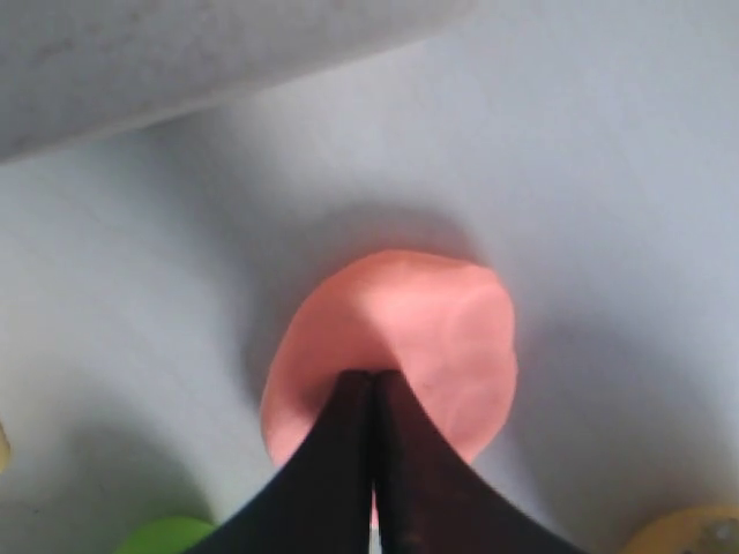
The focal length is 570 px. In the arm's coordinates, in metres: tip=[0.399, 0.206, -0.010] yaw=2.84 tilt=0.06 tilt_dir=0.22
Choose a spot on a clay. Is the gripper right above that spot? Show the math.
Clay: at (427, 316)
Going straight down, the gripper lands at: (376, 384)
Offset right in the picture ≈ 0.010 m
Offset up in the picture ≈ 0.022 m
Picture right, in the arm's axes = (cos(yaw), sin(yaw)) = (cos(2.84), sin(2.84)) = (-0.955, 0.297)
Picture up, in the arm's axes = (-sin(yaw), cos(yaw)) = (-0.297, -0.955)
Move = offset right × picture right + offset up × picture up = 0.010 × (-0.955, 0.297) + 0.022 × (-0.297, -0.955) = (-0.016, -0.018) m
New position = tip + move = (0.399, 0.206) + (-0.016, -0.018) = (0.383, 0.188) m
Length of the move = √((-0.016)² + (-0.018)²) = 0.024 m
Lined up (within 0.02 m)? 0.024 ≥ 0.02, so no
